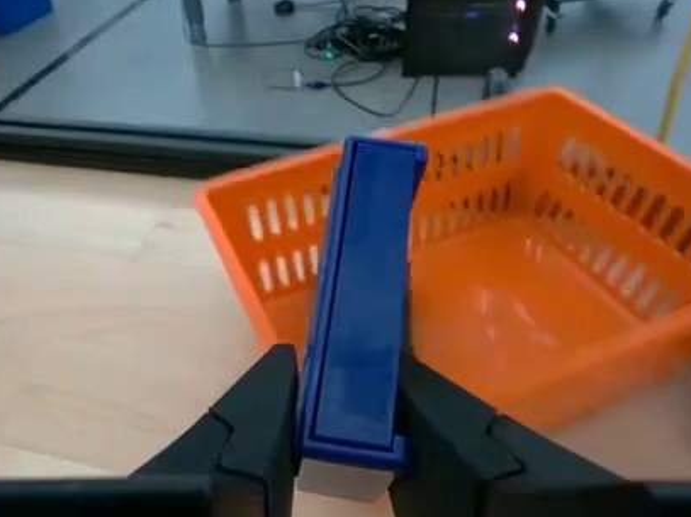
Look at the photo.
is the orange bin at pixel <617, 255> closer than 400 millimetres to the camera
(Y/N) Answer: Y
is the spot at <539, 122> closer than 100 millimetres to the camera
(Y/N) Answer: N
is the spot at <394, 0> closer than 2200 millimetres to the camera
(Y/N) Answer: N
is the spot at <583, 207> closer than 100 millimetres to the camera
(Y/N) Answer: N
is the spot at <421, 43> closer than 3000 millimetres to the camera
(Y/N) Answer: Y
is the spot at <99, 275> closer than 600 millimetres to the camera
(Y/N) Answer: Y
Compare the depth of the spot at <85, 88> and the spot at <275, 202>. Which is farther? Answer: spot at <85, 88>
how far away is the spot at <394, 0> from the orange bin at pixel <617, 255>
Measure in millimeters. Just the number. Answer: 2851
